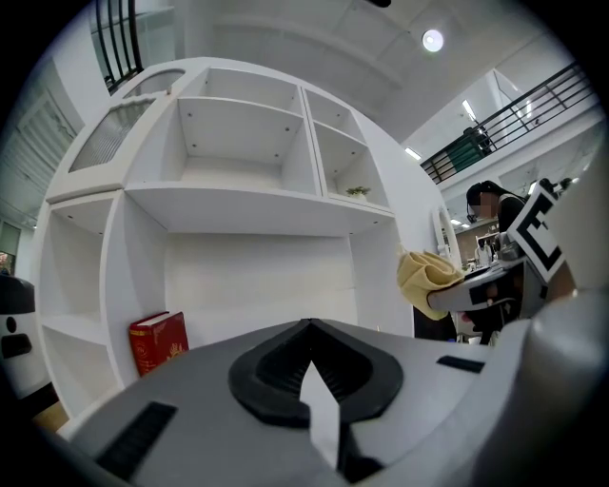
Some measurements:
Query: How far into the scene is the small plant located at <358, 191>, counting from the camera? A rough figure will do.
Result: Around 42 centimetres
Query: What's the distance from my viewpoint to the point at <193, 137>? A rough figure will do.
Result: Around 34 centimetres
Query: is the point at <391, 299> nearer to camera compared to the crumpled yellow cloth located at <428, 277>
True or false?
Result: False
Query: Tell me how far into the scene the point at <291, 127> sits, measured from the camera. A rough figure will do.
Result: Around 40 centimetres
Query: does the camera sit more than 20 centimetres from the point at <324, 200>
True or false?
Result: True
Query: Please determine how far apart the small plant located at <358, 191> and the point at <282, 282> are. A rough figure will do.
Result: Around 39 centimetres
